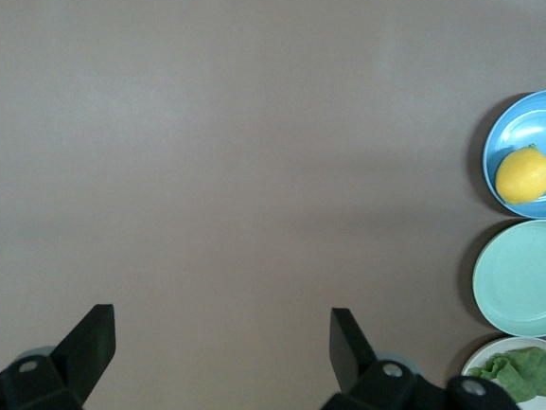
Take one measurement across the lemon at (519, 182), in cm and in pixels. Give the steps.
Physical size ≈ 8.1 cm
Opposite edges: (519, 149), (519, 204)
Size in the image = 204 - 149 = 55 px
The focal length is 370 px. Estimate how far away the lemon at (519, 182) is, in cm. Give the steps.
Depth = focal length × physical size / size in the image = 370 × 8.1 / 55 = 54.5 cm
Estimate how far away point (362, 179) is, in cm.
58.8
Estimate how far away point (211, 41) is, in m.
0.562
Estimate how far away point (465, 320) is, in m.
0.619
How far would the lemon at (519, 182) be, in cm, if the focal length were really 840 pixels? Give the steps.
Depth = focal length × physical size / size in the image = 840 × 8.1 / 55 = 123.7 cm
